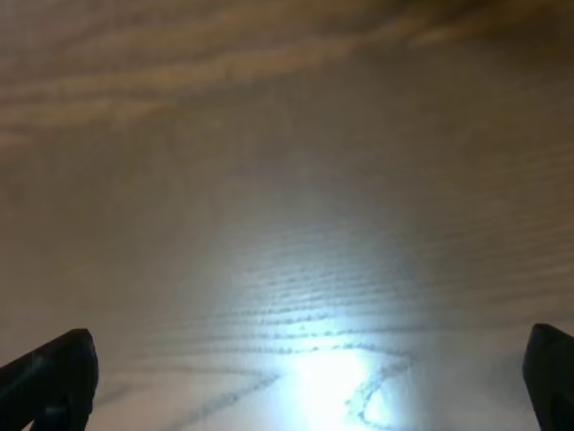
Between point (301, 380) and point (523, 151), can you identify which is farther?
point (301, 380)

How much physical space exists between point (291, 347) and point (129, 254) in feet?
0.398

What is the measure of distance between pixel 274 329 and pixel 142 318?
9.0cm

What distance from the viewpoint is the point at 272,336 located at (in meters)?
0.278

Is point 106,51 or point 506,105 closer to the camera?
point 506,105

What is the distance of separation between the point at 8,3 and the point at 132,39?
88 millimetres

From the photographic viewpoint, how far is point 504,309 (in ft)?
0.797

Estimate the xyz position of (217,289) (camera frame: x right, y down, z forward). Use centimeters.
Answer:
(-4.3, 4.7, 28.1)

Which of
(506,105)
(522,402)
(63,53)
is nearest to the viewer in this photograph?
(506,105)

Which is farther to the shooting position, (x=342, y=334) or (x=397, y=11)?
(x=342, y=334)

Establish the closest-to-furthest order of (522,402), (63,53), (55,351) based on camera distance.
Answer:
(55,351)
(522,402)
(63,53)

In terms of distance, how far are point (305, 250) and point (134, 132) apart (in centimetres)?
12.9

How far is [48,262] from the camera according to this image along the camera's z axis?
30.5cm

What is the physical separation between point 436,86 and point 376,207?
7.4cm

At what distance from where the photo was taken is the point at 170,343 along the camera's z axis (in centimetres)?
29.5

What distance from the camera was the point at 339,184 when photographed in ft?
0.826

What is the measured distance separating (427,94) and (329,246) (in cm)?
10.2

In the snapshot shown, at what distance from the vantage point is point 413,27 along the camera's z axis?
228 millimetres

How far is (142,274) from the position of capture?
0.954 feet

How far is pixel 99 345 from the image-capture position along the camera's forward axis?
308 mm

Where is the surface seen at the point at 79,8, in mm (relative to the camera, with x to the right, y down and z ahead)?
(-127, -127, 268)

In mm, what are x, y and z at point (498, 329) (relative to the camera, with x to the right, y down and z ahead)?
(122, 66, 246)

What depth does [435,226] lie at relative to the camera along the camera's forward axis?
24.4 centimetres
